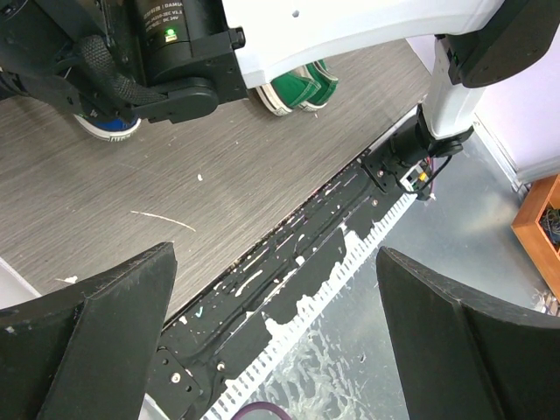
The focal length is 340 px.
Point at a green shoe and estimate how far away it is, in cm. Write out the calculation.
Position in the image: (290, 89)
Opposite edges: (264, 104), (314, 79)
Apparent size = sqrt((314 - 264)**2 + (104 - 79)**2) = 56 px
True size ~ 8.1 cm
Distance from the camera = focal length * true size / apparent size = 340 * 8.1 / 56 = 49.2 cm
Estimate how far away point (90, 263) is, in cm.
37.2
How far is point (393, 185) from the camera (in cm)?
60.6
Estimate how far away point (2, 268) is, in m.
0.337
